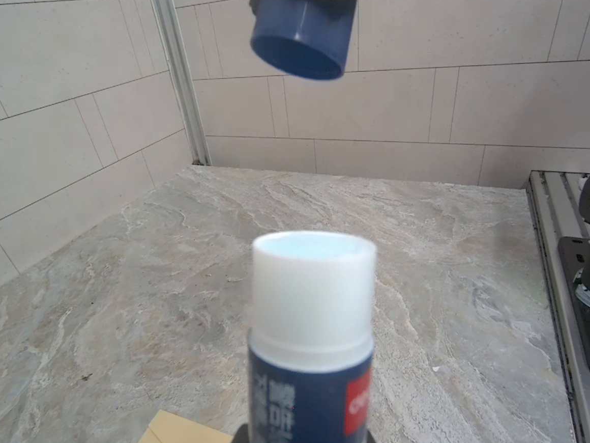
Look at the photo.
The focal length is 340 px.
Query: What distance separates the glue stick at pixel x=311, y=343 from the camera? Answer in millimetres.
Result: 58
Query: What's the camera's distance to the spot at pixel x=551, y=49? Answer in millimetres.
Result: 530
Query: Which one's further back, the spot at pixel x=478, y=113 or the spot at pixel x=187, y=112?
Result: spot at pixel x=187, y=112
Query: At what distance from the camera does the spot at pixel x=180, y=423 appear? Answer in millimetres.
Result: 293
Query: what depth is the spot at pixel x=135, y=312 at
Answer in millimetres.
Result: 424
